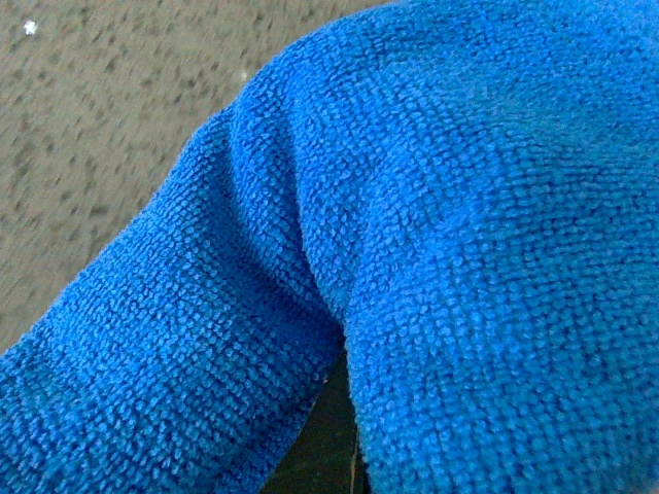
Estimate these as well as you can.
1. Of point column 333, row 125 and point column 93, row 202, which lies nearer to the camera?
point column 333, row 125
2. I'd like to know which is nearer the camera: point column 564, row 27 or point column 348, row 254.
point column 348, row 254
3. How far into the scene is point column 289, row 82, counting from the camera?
8.2 centimeters
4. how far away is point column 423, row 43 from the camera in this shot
8.3 centimeters
